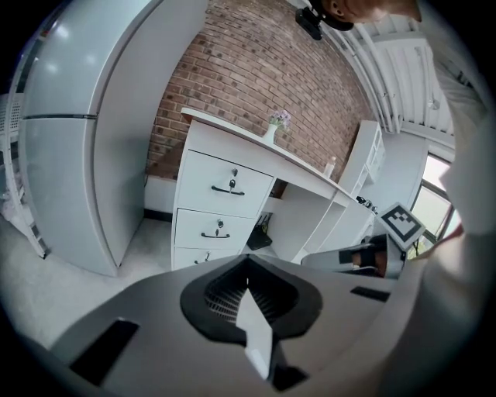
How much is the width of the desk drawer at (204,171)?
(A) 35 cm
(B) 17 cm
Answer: (B) 17 cm
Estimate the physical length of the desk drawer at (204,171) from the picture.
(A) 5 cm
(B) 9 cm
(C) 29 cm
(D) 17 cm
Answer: (C) 29 cm
